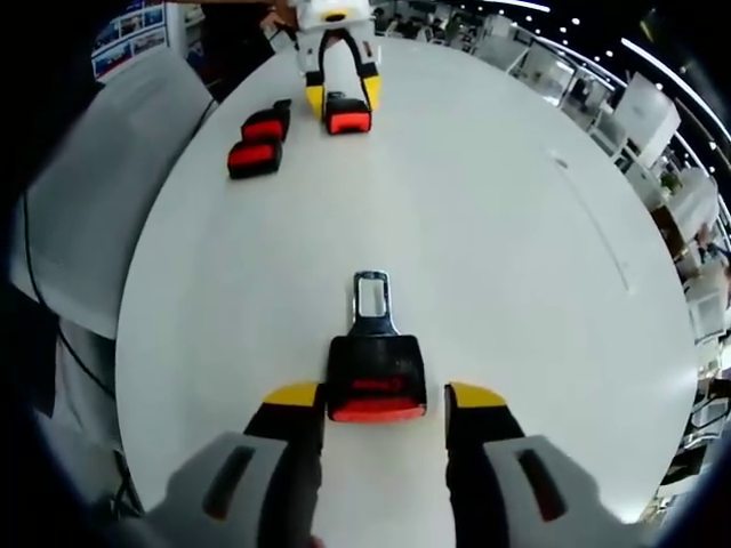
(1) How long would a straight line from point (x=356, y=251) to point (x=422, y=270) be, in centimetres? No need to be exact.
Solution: about 5 centimetres
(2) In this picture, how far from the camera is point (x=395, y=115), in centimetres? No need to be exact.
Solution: about 28 centimetres
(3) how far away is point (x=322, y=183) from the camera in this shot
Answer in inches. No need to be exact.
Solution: about 8 inches
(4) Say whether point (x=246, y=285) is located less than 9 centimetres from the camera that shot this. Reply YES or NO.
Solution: NO
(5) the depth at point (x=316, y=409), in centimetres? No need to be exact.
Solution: about 9 centimetres
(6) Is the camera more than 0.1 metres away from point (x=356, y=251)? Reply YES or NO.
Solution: YES
